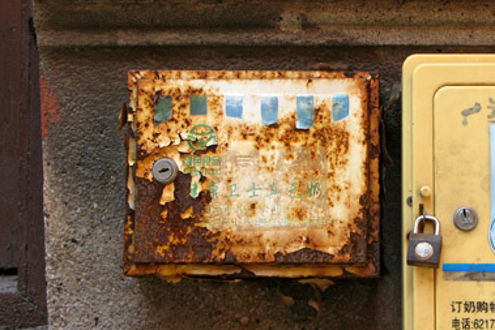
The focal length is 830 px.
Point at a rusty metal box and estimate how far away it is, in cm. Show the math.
Location: (252, 175)
Edges: (129, 175), (378, 175)
Size in the image = 378 - 129 = 249 px
Real size ≈ 23.3 cm
Depth = focal length * real size / size in the image = 830 * 23.3 / 249 = 77.7 cm
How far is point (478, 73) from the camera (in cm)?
76.5
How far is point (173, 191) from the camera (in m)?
0.775
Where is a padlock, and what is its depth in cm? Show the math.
Location: (425, 244)
Edges: (422, 266), (427, 214)
Size in the image = sqrt((427 - 422)^2 + (266 - 214)^2) = 52 px
Real size ≈ 4.7 cm
Depth = focal length * real size / size in the image = 830 * 4.7 / 52 = 75.0 cm
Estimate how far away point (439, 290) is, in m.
0.751
